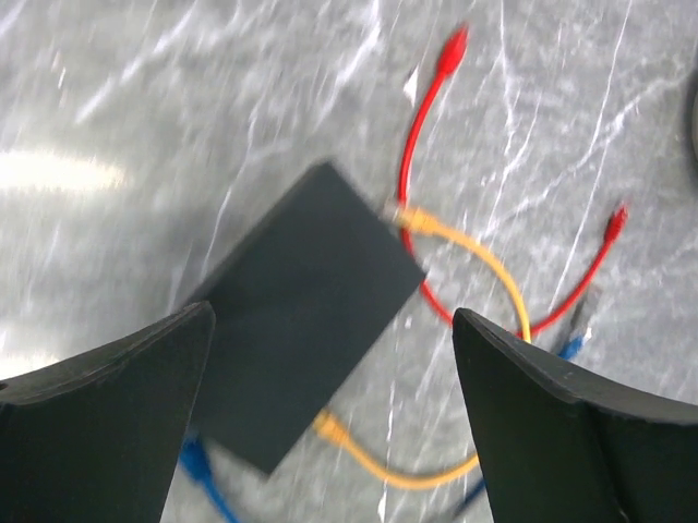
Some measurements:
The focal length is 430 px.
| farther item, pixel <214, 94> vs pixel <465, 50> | pixel <465, 50> |
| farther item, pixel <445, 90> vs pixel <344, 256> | pixel <445, 90> |
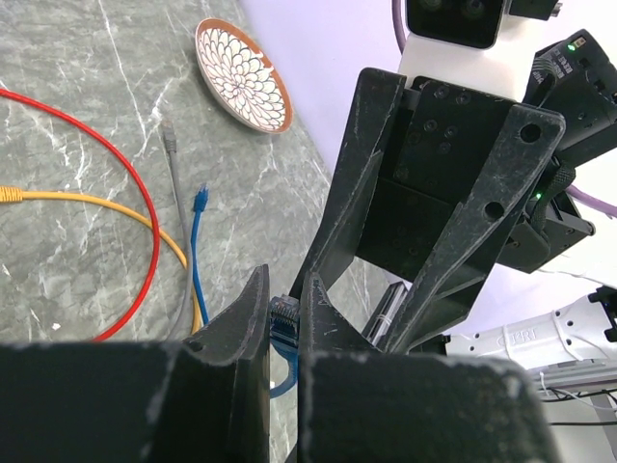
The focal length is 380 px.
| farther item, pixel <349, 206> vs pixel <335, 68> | pixel <335, 68> |
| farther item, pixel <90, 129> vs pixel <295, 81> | pixel <295, 81> |
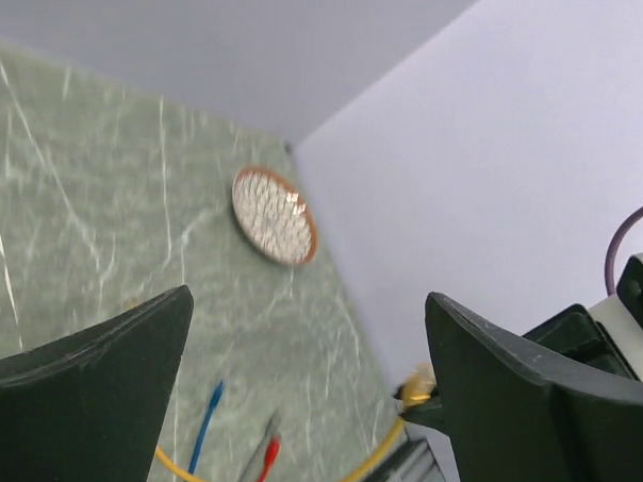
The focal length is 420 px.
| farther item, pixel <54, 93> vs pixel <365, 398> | pixel <365, 398> |
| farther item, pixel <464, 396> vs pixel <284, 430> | pixel <284, 430> |
